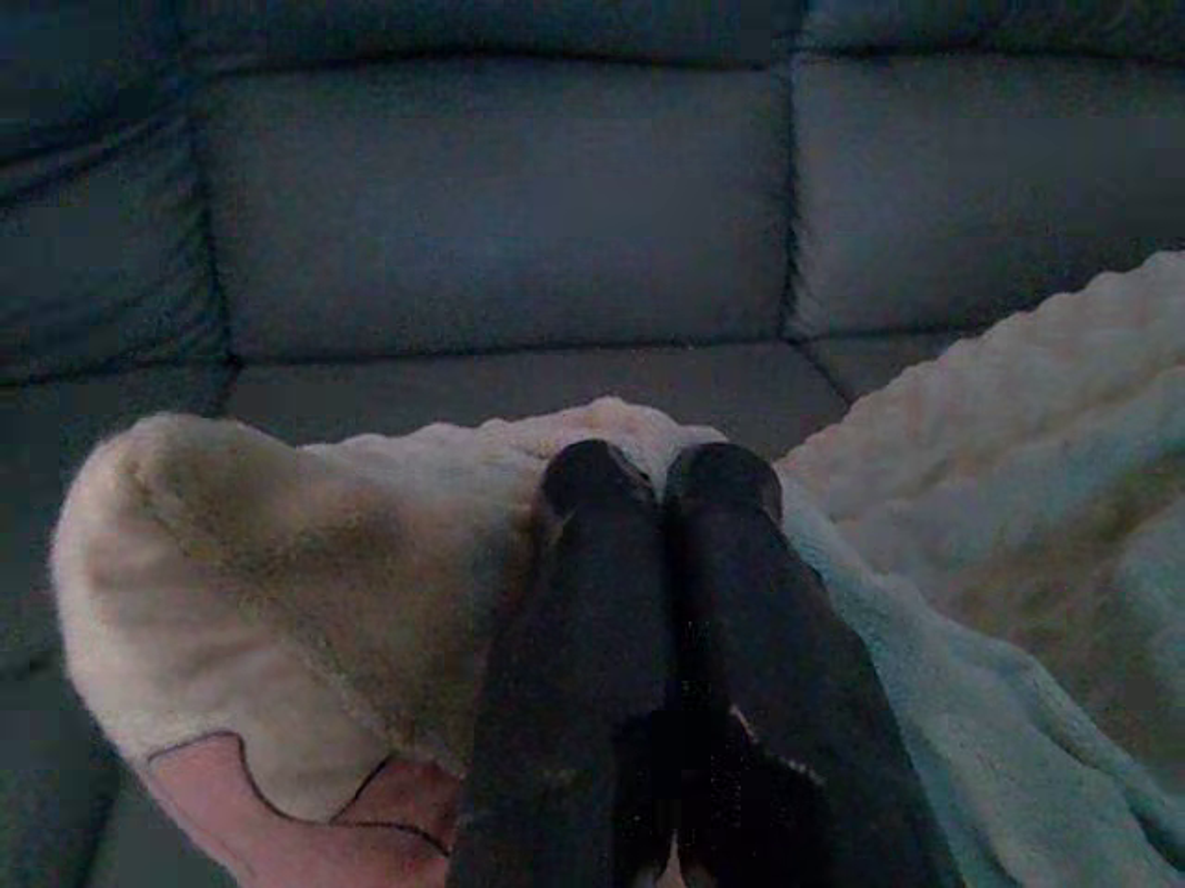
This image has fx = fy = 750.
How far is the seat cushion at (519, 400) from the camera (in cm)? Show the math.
True span: about 49.9 cm
Edge pixels: (230, 400), (843, 400)
Span in pixels = 843 - 230 = 613 px
Distance = focal length * true span / span in pixels = 750 * 49.9 / 613 = 61.1 cm
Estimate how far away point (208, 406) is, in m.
0.576
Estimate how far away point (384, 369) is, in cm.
62.4
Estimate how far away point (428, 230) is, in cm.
61.5
